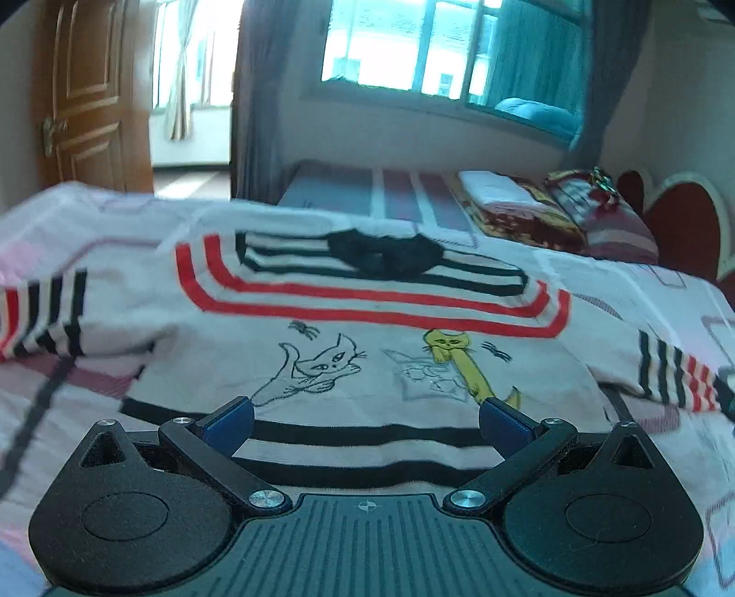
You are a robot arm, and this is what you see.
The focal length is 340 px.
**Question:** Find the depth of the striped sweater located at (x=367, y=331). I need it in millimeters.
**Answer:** Somewhere near 302 millimeters.

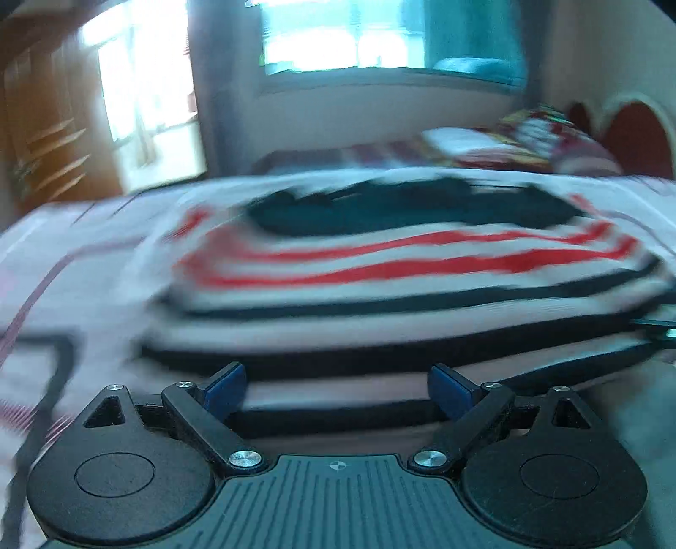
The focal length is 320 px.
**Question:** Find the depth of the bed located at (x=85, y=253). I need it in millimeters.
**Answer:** Somewhere near 258 millimeters.

